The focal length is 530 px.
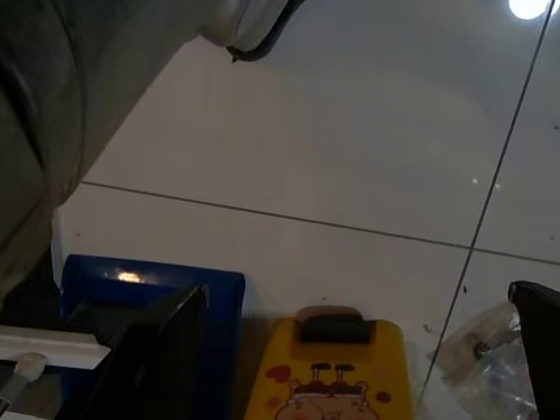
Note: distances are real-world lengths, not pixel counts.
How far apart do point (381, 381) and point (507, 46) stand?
43.3 cm

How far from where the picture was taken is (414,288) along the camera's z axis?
29.08 inches

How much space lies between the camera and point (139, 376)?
0.259 ft

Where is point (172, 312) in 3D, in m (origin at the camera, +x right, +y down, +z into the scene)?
(-0.019, 0.018, 0.095)

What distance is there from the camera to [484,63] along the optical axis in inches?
23.63

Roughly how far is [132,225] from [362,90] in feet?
1.233

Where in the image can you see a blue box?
[213, 376]

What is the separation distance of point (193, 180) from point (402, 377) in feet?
1.248

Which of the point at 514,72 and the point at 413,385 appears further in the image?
the point at 413,385

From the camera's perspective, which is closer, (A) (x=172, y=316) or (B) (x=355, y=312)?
(A) (x=172, y=316)

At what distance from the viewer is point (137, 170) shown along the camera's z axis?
0.726m

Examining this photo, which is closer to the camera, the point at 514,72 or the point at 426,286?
the point at 514,72

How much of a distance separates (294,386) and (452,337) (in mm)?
259

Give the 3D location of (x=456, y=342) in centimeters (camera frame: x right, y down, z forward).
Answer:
(26.1, 19.7, 76.1)

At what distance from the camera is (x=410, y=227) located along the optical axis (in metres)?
0.703

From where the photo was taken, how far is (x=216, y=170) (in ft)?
2.325

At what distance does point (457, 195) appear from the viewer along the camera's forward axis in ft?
2.212

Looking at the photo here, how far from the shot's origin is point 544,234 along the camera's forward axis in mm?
676
